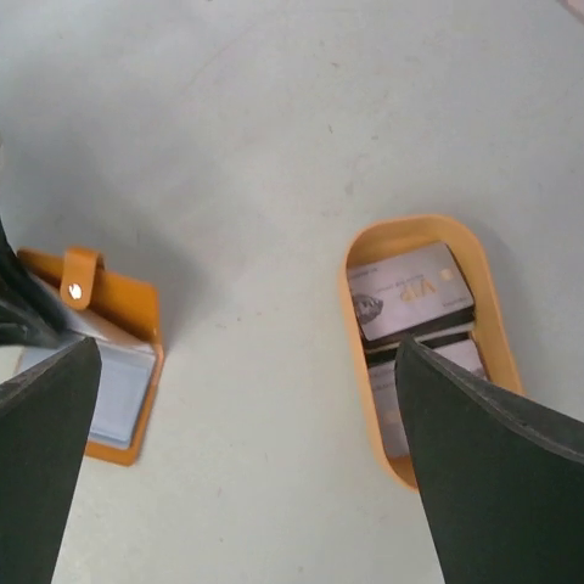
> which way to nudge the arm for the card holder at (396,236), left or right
Right
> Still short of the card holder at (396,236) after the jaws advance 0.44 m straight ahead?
No
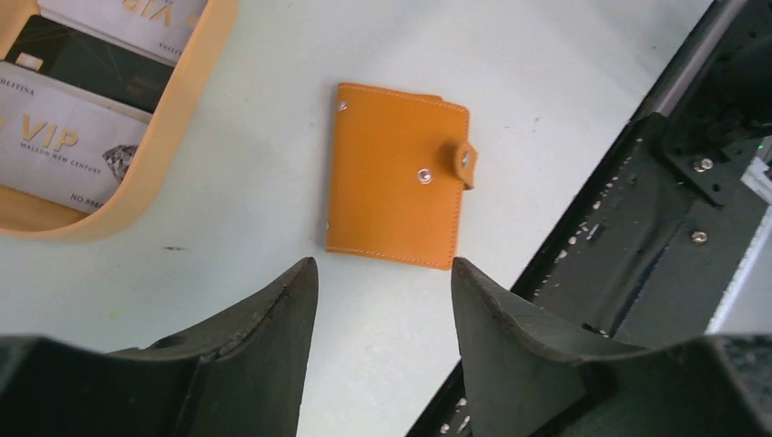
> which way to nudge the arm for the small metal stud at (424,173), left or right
Right
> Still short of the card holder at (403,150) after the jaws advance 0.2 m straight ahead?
No
